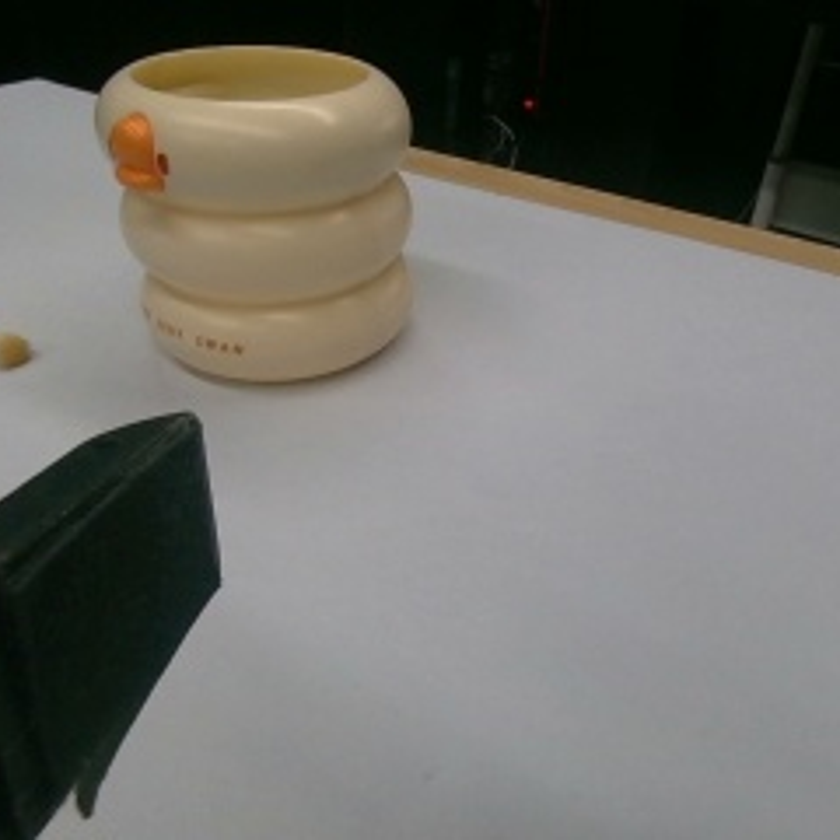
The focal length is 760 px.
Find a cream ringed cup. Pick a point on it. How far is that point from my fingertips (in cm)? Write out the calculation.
Where the fingertips would meet: pixel (583, 463), depth ≈ 11.2 cm
Cream ringed cup: pixel (257, 208), depth ≈ 23.4 cm
Ahead = object depth − fingertip depth = 23.4 − 11.2 = 12.2 cm
Right of the fingertips ≈ -9.1 cm
Down from the fingertips ≈ -7.2 cm
Total distance = √(ahead² + right² + down²) = √(12.2² + (-9.1)² + (-7.2)²) = 16.8 cm
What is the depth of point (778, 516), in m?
0.242
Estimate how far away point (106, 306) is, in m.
0.318
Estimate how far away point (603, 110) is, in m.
1.782
